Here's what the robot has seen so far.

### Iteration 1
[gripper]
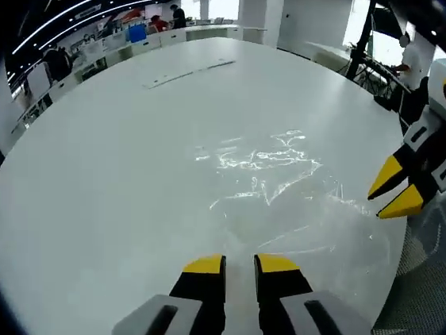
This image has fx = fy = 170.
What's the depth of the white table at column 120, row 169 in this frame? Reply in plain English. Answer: The white table at column 120, row 169 sits 20.0 centimeters from the camera.

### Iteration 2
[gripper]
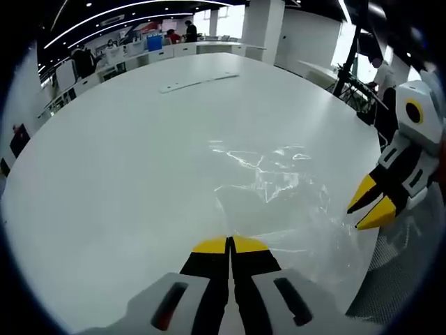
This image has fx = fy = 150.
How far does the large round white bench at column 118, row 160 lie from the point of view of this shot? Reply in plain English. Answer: The camera is separated from the large round white bench at column 118, row 160 by 19.3 centimeters.
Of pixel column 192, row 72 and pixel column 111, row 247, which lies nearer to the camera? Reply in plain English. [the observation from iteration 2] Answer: Measured from the camera, the closer of pixel column 192, row 72 and pixel column 111, row 247 is pixel column 111, row 247.
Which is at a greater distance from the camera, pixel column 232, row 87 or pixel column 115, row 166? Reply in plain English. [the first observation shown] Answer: Measured from the camera, the farther of pixel column 232, row 87 and pixel column 115, row 166 is pixel column 232, row 87.
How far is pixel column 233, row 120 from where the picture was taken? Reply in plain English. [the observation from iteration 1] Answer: Pixel column 233, row 120 lies at roughly 26.0 centimeters from the camera.
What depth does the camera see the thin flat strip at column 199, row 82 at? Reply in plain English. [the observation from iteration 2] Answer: In camera coordinates, the thin flat strip at column 199, row 82 has a depth of 41.0 centimeters.
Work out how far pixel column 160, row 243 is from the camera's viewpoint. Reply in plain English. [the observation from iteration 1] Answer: Pixel column 160, row 243 has a depth from the camera of 14.3 centimeters.
